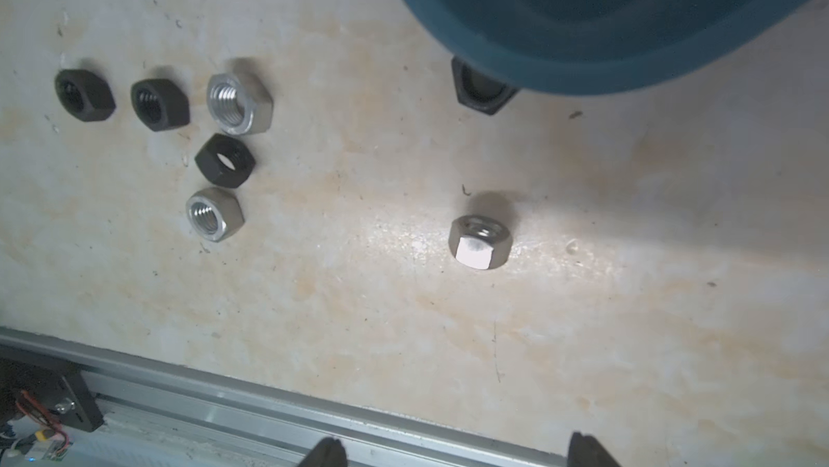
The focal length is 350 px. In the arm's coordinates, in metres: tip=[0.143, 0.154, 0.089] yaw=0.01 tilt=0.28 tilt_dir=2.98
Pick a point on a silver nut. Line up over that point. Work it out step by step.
Silver nut: at (481, 240)
Where the gripper would land: (506, 288)
Error right in the image ≈ -0.010 m
Error up in the image ≈ 0.028 m
Image right, in the arm's axes = (cos(yaw), sin(yaw)) = (cos(0.01), sin(0.01)) = (1.000, 0.010)
Image up, in the arm's axes = (-sin(yaw), cos(yaw)) = (-0.010, 1.000)
Move = error right × image right + error up × image up = -0.010 × (1.000, 0.010) + 0.028 × (-0.010, 1.000) = (-0.010, 0.028) m
Target = tip + move = (0.143, 0.154) + (-0.010, 0.028) = (0.133, 0.182) m
Length of the move = √((-0.010)² + 0.028²) = 0.030 m
Lined up before the move (within 0.02 m)? 0.030 ≥ 0.02, so no
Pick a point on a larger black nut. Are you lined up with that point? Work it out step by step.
Larger black nut: at (159, 99)
Where the gripper would land: (506, 288)
Error right in the image ≈ -0.166 m
Error up in the image ≈ 0.076 m
Image right, in the arm's axes = (cos(yaw), sin(yaw)) = (cos(0.01), sin(0.01)) = (1.000, 0.010)
Image up, in the arm's axes = (-sin(yaw), cos(yaw)) = (-0.010, 1.000)
Move = error right × image right + error up × image up = -0.166 × (1.000, 0.010) + 0.076 × (-0.010, 1.000) = (-0.167, 0.074) m
Target = tip + move = (0.143, 0.154) + (-0.167, 0.074) = (-0.024, 0.228) m
Length of the move = √((-0.167)² + 0.074²) = 0.183 m
Lined up (within 0.02 m)? 0.183 ≥ 0.02, so no
